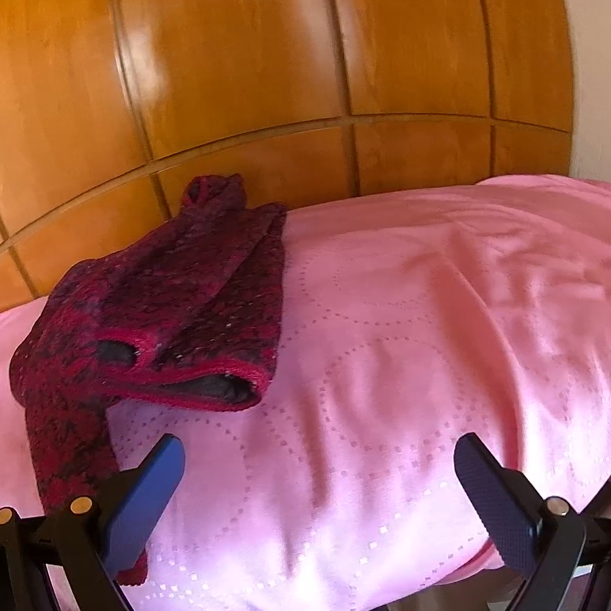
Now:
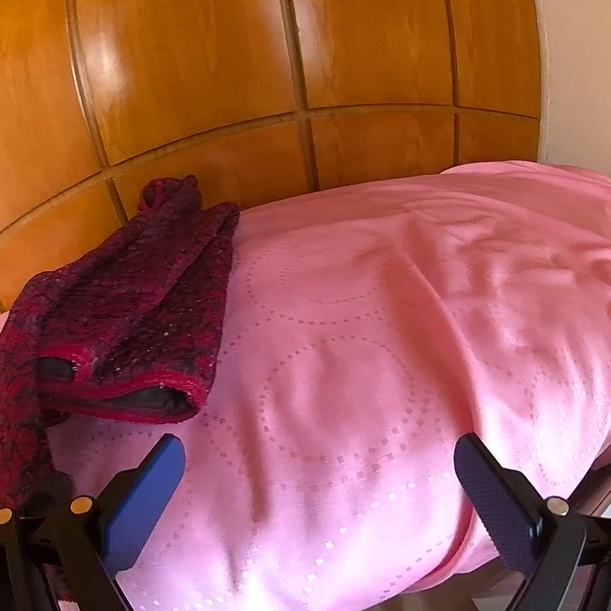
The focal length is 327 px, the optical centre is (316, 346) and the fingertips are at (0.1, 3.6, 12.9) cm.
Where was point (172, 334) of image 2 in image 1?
[236, 325]
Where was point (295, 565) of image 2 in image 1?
[350, 548]
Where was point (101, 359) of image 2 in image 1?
[163, 345]
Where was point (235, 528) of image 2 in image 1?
[294, 513]
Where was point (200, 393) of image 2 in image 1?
[264, 383]
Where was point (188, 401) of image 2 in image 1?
[252, 390]
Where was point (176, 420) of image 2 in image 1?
[236, 408]
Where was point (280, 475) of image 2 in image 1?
[340, 463]
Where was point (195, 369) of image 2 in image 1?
[260, 360]
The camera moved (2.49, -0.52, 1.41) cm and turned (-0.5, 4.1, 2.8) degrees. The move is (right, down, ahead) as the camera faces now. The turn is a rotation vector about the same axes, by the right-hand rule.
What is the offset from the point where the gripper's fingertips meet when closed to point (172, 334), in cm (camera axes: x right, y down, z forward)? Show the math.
Match in image 1: (236, 325)
Lens distortion: too large to triangulate
Depth by eye ≈ 21.9 cm
Right of the camera ≈ -10.3 cm
Down from the camera ≈ -0.9 cm
Offset = (right, down, depth) − fingertips = (-10.3, -0.9, 21.9) − (0.1, 3.6, 12.9) = (-10.4, -4.5, 9.0) cm
Would the fingertips close on that exact spot? no
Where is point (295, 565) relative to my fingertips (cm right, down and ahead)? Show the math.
Match in image 1: (350, 548)
Lens distortion: too large to triangulate
Depth by eye ≈ 14.8 cm
Right of the camera ≈ -1.1 cm
Down from the camera ≈ 11.8 cm
Offset = (right, down, depth) − fingertips = (-1.1, 11.8, 14.8) − (0.1, 3.6, 12.9) = (-1.2, 8.2, 1.9) cm
Would the fingertips close on that exact spot? no
